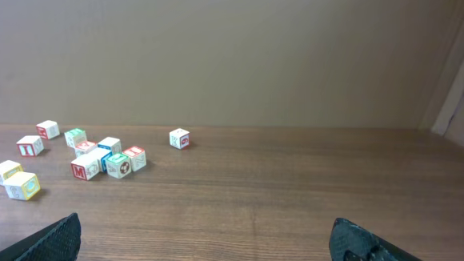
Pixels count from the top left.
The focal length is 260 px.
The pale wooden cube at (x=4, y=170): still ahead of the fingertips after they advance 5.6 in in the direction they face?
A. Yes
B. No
A.
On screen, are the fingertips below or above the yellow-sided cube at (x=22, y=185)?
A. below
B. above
A.
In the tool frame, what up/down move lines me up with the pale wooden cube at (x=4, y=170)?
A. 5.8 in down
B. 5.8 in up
A.
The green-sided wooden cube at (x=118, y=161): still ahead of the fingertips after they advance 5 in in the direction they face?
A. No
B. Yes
B.
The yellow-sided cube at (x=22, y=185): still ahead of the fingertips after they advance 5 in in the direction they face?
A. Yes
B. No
A.
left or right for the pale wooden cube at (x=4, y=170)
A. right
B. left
B.
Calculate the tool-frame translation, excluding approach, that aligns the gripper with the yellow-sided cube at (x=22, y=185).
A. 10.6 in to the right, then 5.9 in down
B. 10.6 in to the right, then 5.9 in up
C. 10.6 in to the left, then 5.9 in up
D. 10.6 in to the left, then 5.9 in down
D.
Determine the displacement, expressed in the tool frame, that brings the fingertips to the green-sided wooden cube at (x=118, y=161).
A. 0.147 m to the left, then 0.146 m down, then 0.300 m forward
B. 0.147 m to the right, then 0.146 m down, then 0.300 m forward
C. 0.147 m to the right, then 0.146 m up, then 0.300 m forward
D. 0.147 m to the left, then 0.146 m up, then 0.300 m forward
A.
